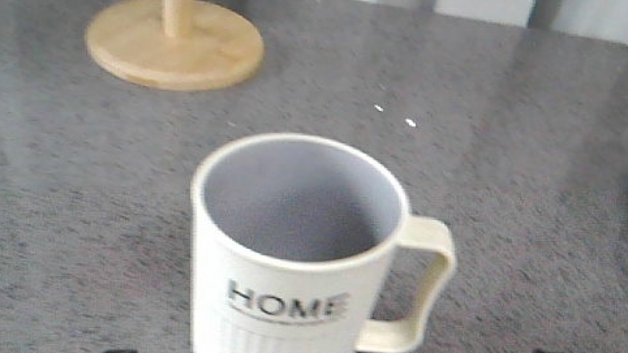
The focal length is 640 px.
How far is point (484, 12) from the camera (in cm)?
63.6
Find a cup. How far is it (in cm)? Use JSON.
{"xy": [302, 219], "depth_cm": 30.4}
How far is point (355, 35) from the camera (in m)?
0.567
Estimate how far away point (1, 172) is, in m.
0.367
